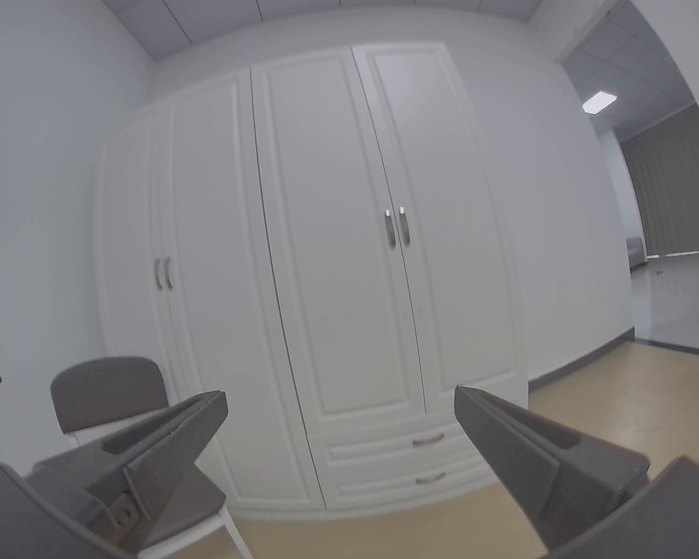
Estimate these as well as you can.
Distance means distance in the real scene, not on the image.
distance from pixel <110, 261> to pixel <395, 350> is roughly 111.4 cm
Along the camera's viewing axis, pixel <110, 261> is 71.5 cm out.
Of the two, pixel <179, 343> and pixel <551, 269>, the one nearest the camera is pixel <179, 343>.
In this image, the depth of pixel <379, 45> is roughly 72.3 cm.
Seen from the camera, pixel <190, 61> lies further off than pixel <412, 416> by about 51.1 cm.
